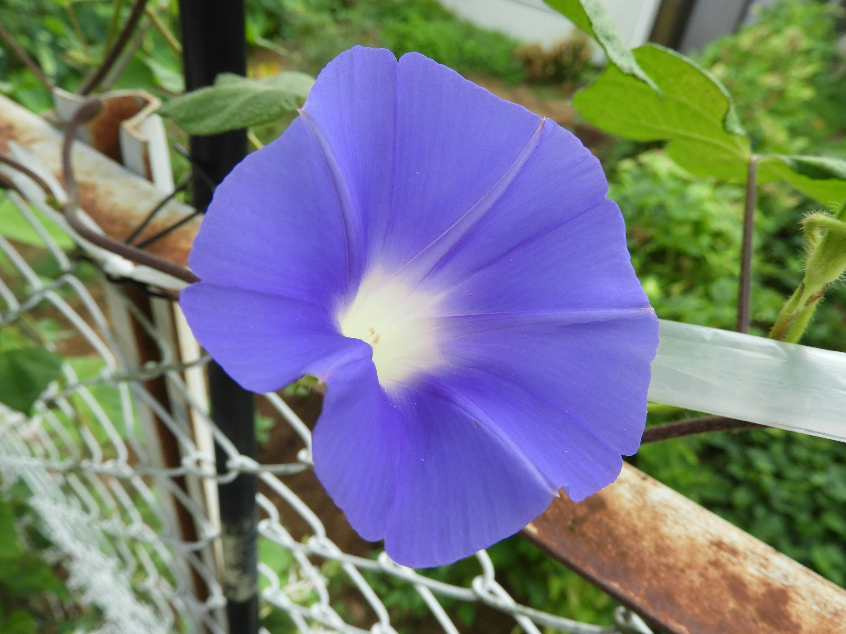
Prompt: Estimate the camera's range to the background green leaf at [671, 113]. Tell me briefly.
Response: Its depth is about 21.3 centimeters.

